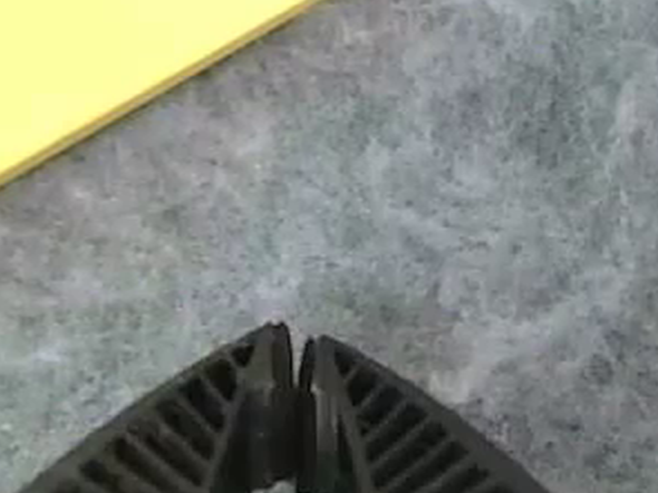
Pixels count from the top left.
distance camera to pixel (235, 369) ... 120mm.
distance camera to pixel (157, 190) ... 140mm.
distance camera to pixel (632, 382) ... 150mm.
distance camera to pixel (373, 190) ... 145mm.
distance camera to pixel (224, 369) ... 121mm.
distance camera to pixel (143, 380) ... 138mm.
